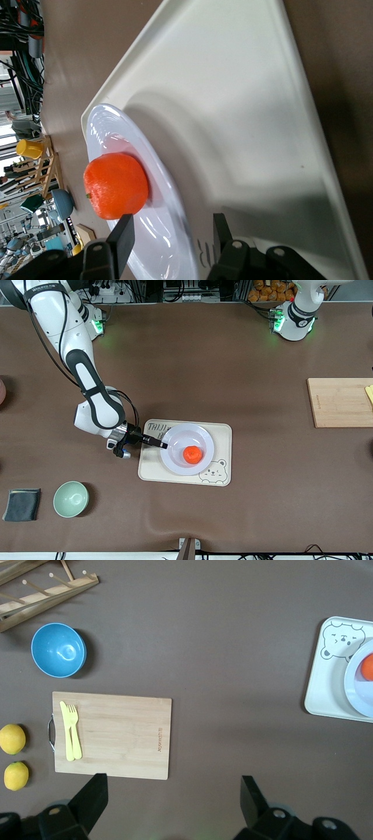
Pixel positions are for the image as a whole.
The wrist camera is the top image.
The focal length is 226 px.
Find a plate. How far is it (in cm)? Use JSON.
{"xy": [110, 124], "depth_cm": 22.5}
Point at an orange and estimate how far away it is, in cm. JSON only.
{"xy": [116, 185], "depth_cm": 22.1}
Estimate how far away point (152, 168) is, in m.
0.17
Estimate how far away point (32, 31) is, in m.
0.51
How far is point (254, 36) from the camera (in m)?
0.11
